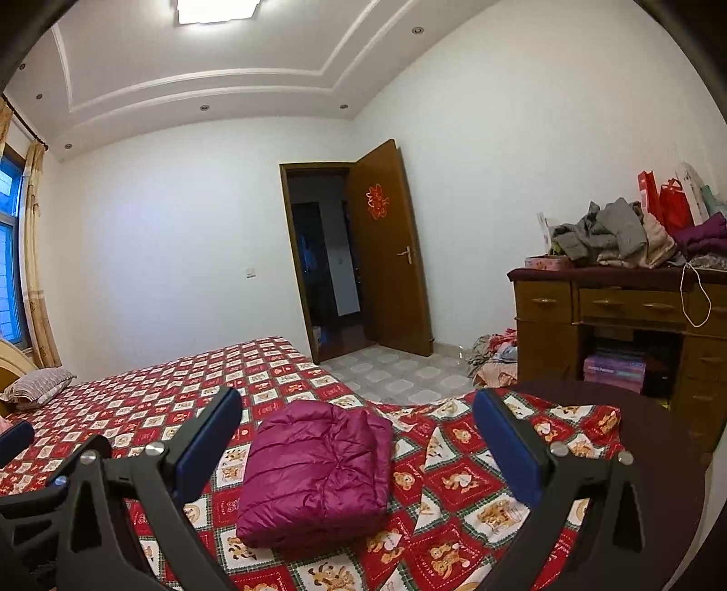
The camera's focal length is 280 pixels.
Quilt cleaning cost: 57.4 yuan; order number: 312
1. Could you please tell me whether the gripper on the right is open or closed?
The gripper on the right is open.
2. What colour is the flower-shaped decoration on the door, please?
Red
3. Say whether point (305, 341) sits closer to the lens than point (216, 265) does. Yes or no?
No
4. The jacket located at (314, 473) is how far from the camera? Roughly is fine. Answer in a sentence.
The distance from the camera to the jacket located at (314, 473) comes out to 34 cm.
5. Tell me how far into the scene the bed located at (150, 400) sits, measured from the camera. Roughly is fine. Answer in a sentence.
The z-distance from the camera to the bed located at (150, 400) is 83 cm.
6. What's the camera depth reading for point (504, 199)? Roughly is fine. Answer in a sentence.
The picture puts point (504, 199) at a depth of 149 cm.
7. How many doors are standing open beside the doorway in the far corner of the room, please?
There is one open door.
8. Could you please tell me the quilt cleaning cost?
57.4 yuan
